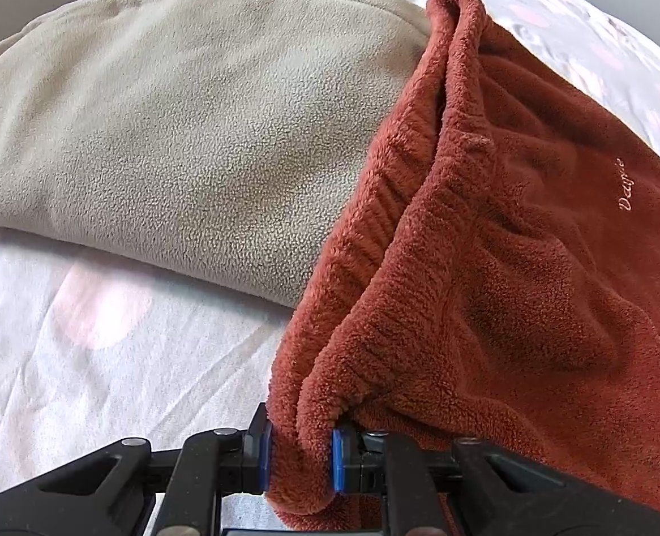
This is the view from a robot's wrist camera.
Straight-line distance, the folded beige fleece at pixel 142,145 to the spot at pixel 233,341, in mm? 115 mm
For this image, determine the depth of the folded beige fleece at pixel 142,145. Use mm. 205 mm
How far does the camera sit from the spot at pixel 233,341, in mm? 205 mm
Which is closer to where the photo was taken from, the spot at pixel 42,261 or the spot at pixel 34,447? The spot at pixel 34,447
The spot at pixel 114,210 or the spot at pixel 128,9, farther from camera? The spot at pixel 128,9
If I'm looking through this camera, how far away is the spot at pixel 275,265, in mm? 194 mm
